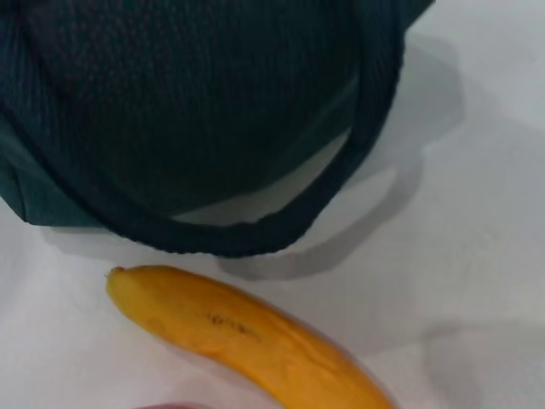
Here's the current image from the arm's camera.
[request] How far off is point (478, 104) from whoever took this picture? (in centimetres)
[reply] 34.2 cm
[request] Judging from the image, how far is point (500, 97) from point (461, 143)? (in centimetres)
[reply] 4.3 cm
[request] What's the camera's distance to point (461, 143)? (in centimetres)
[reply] 33.2 cm
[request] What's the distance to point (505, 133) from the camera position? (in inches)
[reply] 13.0 in
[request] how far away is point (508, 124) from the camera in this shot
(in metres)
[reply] 0.333 m
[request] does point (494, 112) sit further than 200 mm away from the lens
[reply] yep
